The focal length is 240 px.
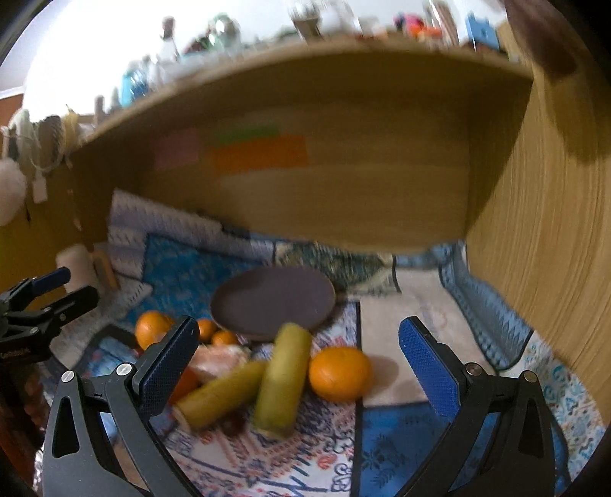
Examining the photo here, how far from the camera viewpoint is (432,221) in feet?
1.32

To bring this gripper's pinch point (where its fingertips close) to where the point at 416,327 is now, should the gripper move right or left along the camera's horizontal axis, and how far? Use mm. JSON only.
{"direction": "right", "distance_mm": 51}

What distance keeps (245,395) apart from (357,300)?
23.3cm

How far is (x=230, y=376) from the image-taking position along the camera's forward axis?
0.653ft

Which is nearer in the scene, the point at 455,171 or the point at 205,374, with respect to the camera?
the point at 205,374

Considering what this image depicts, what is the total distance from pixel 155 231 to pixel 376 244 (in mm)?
427

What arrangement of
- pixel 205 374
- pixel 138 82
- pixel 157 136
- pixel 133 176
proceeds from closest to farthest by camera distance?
pixel 205 374 < pixel 138 82 < pixel 157 136 < pixel 133 176

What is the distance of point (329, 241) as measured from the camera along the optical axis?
0.47m

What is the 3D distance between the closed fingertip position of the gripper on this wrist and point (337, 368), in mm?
94

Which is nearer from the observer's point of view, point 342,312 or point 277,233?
point 342,312

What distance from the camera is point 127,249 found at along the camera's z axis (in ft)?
1.24

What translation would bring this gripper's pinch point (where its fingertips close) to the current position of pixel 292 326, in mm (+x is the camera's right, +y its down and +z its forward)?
(-8, 37, 100)

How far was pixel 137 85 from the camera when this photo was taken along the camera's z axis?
0.795 ft

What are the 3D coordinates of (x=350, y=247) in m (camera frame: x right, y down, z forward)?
(0.104, -0.010, 0.466)

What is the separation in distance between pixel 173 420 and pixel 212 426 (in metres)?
0.04

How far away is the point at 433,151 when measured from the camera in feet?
1.14

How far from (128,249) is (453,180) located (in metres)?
0.64

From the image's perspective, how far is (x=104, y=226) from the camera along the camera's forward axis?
420 mm

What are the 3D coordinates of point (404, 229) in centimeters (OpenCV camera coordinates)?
(20.4, -4.6, 42.5)

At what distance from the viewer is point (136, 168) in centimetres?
49.9

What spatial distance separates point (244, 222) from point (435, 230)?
398 mm

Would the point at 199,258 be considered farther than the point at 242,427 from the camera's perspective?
Yes

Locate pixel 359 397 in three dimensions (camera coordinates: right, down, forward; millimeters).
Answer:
(56, 134, 185)

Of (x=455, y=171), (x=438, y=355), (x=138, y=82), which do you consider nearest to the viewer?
(x=438, y=355)

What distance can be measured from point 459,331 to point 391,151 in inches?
12.51

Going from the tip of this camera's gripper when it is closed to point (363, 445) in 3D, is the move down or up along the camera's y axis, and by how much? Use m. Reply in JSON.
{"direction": "down", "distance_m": 0.123}

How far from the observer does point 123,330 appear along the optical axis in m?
0.29
